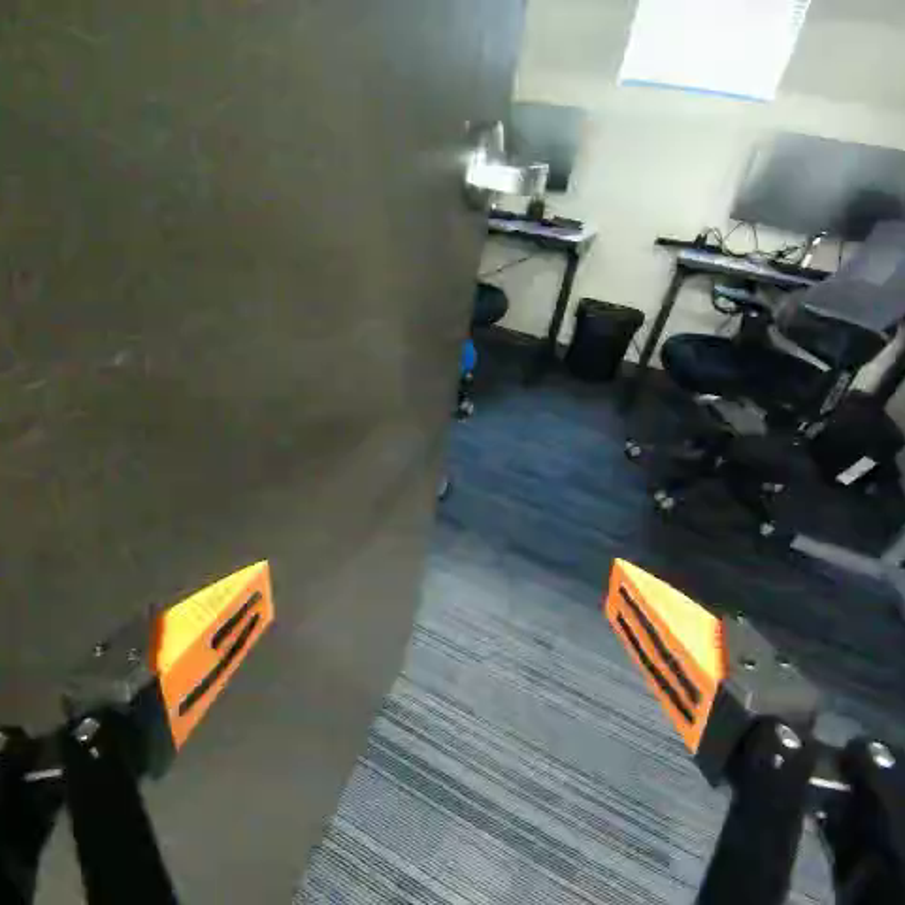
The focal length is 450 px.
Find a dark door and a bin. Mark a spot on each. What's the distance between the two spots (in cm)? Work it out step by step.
Dark door: at (131, 379), depth ≈ 17.4 cm
Bin: at (604, 340), depth ≈ 261.7 cm
Offset in the image plane ≈ 135.2 cm
Depth offset = 261.7 − 17.4 = 244.3 cm
Total distance = √(offset in the image plane² + depth offset²) = √(135.2² + 244.3²) = 279.2 cm
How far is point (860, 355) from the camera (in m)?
1.283
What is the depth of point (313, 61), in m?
0.208
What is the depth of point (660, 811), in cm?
88.1
